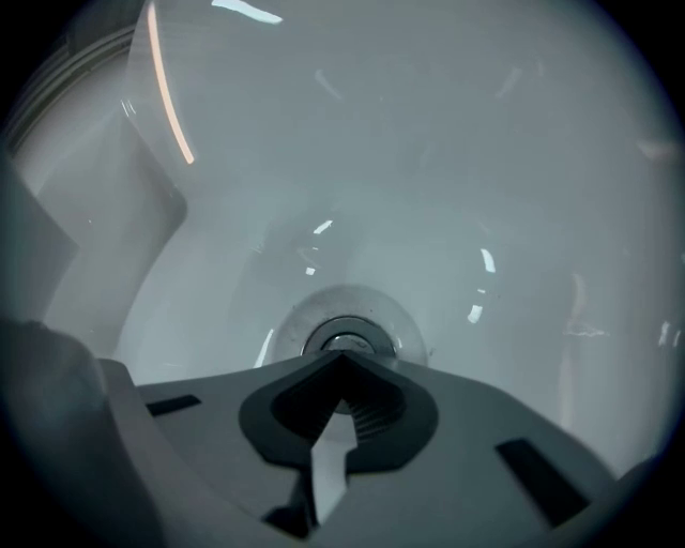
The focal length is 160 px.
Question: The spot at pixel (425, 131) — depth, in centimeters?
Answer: 23.4 cm

